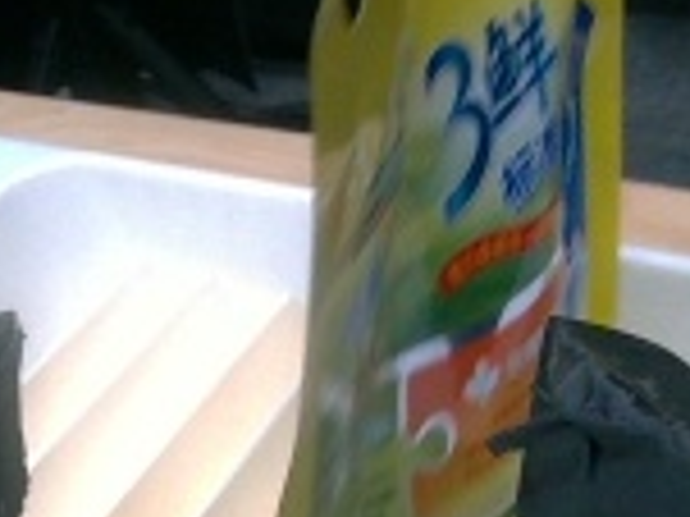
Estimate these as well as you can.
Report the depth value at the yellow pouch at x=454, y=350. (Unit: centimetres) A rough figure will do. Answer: 15
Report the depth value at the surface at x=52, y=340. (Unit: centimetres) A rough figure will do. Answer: 32
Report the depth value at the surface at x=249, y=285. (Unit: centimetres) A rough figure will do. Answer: 32
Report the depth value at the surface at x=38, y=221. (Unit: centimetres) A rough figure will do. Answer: 31
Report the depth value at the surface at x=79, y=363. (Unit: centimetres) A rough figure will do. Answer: 32
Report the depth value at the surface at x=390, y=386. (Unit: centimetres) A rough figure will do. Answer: 14
